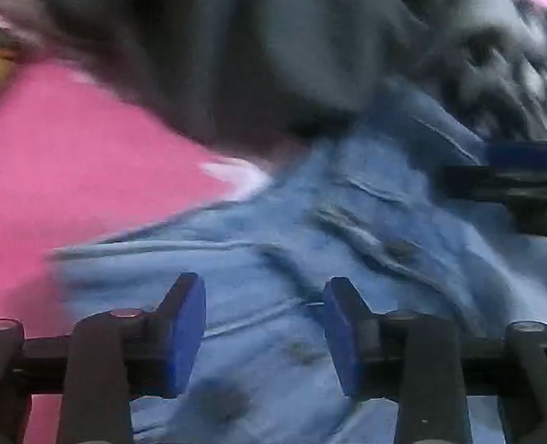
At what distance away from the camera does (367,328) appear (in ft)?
0.341

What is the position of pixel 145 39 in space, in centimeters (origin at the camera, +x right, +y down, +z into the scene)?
(-6.3, -8.9, 26.8)

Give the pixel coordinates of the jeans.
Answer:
(339,262)

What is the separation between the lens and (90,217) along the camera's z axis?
189mm

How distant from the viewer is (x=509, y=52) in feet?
1.205

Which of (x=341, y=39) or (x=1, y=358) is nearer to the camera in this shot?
(x=1, y=358)

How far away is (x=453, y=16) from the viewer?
325 mm

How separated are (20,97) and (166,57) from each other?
7.8 cm

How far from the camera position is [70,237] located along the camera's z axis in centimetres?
17.8

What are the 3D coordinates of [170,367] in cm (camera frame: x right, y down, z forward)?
(-1.7, 2.4, 9.2)

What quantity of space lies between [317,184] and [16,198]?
158 mm

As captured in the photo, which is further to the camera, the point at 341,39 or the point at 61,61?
the point at 341,39

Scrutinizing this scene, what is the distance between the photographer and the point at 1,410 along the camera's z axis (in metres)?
0.074

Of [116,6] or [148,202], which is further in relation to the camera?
[116,6]

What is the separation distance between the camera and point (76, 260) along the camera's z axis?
0.158 metres

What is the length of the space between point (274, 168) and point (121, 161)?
90 millimetres

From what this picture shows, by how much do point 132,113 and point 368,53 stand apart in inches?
5.39

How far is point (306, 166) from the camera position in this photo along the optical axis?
11.91 inches
